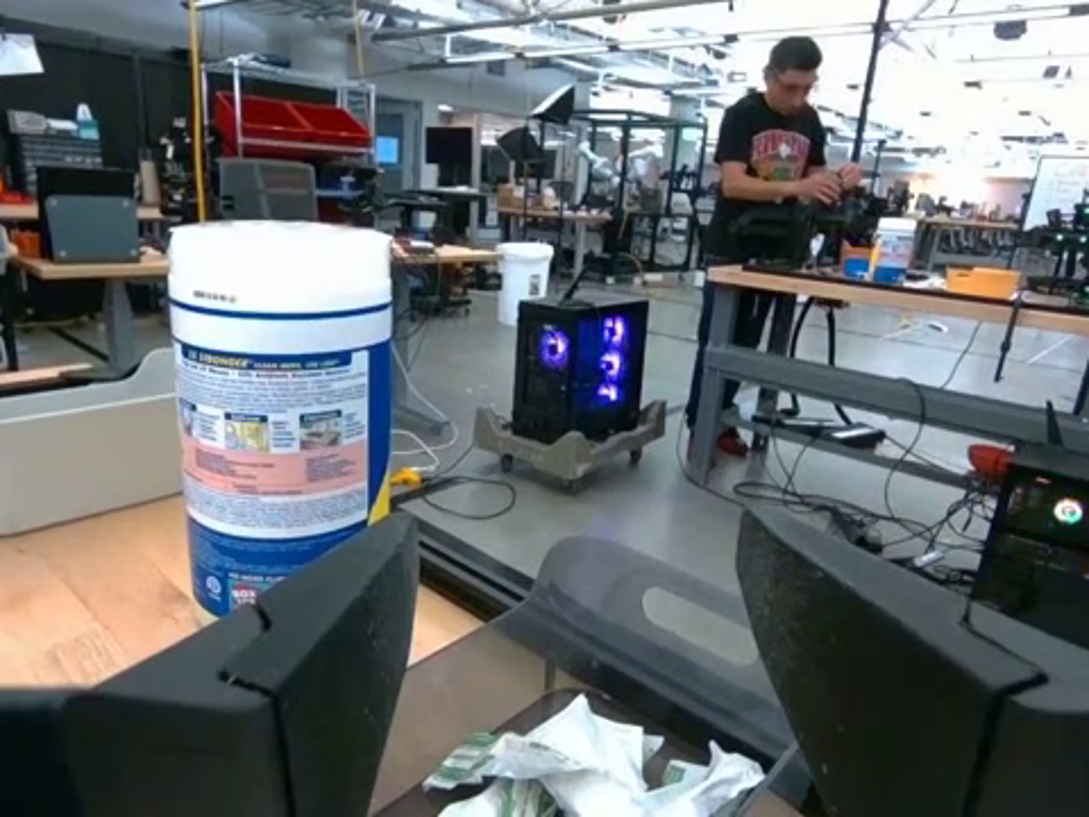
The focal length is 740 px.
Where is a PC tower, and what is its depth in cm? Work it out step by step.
Pixel: (579, 337)
Opposite edges: (575, 429), (584, 300)
Size in pixels = sqrt((584 - 575)^2 + (429 - 300)^2) = 129 px
Actual size ≈ 42.6 cm
Distance = focal length * actual size / size in pixels = 740 * 42.6 / 129 = 244.4 cm
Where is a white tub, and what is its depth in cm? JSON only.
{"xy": [60, 455], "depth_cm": 49.3}
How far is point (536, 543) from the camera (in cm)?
222.4
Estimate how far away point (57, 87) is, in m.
4.02
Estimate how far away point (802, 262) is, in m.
2.28
